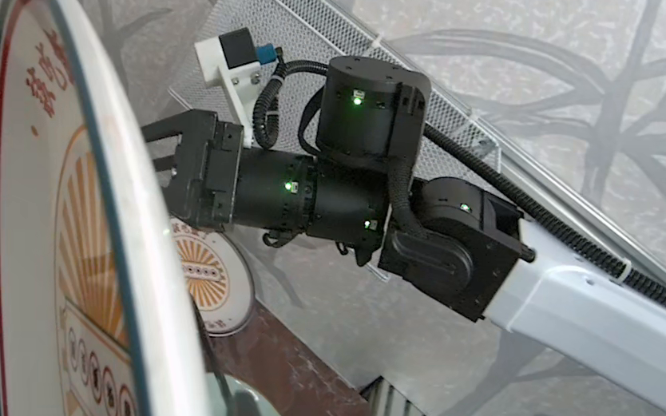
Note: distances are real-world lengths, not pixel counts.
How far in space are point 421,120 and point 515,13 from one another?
33.7cm

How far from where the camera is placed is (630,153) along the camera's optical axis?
26.58 inches

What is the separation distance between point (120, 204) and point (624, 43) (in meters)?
0.667

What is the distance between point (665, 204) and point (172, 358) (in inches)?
28.66

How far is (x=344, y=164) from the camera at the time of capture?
38.5 centimetres

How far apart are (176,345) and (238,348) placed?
27.02 inches

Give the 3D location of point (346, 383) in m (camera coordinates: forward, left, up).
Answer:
(0.907, -0.010, -0.248)

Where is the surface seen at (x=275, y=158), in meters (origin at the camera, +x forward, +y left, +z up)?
(0.398, 0.044, 0.035)

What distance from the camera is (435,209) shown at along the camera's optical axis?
38.5 cm

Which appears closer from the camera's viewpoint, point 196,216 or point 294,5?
point 196,216

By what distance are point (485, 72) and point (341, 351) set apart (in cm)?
44.8

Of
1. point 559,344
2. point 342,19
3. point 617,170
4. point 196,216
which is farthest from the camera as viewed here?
point 617,170

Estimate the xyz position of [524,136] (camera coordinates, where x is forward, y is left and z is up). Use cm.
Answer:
(68.9, -21.4, 8.4)

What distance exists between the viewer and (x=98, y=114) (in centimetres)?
7.7

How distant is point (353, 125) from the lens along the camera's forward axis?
1.203 feet

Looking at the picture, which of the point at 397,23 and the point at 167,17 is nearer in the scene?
the point at 397,23

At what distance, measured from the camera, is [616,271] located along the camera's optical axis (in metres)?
0.409

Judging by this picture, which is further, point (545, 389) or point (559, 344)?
point (545, 389)

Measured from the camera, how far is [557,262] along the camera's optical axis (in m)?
0.388

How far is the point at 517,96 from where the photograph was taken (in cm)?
67.1

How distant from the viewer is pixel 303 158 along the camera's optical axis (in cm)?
40.5

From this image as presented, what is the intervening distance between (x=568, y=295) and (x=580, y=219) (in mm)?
336

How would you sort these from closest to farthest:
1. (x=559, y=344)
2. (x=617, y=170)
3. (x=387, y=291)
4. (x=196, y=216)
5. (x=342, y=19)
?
1. (x=196, y=216)
2. (x=559, y=344)
3. (x=342, y=19)
4. (x=617, y=170)
5. (x=387, y=291)
